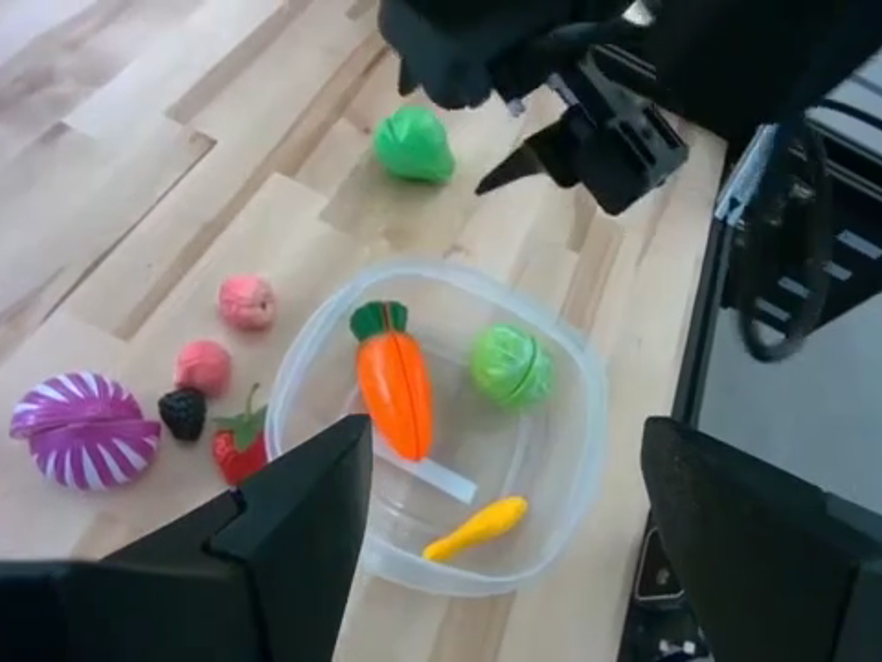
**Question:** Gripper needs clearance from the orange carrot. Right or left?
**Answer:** right

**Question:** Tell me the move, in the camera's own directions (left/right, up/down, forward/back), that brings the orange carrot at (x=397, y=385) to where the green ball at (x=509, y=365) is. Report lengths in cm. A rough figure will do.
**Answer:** 6 right, then 1 up, then 2 forward

